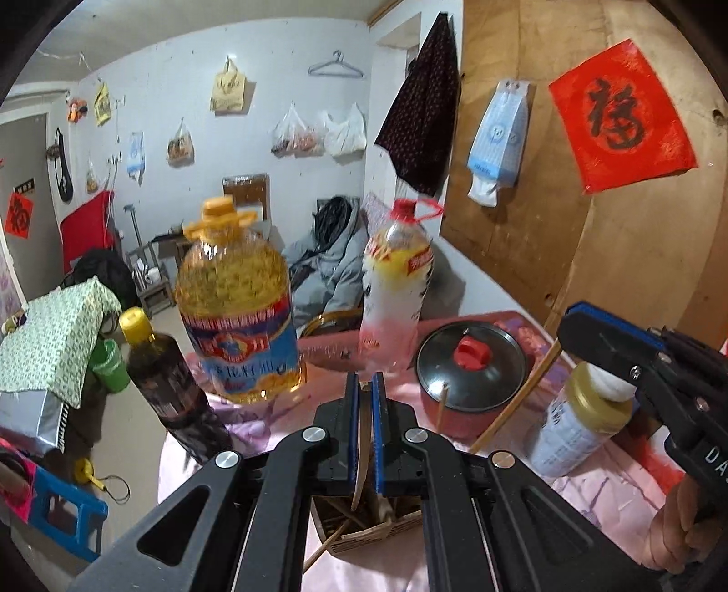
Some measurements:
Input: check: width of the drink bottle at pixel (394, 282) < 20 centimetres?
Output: yes
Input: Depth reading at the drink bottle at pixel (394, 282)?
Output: The depth is 38.3 centimetres.
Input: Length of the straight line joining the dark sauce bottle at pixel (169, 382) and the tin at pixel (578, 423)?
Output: Close to 52.0 centimetres.
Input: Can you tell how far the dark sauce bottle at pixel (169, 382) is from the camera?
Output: About 24.6 centimetres.
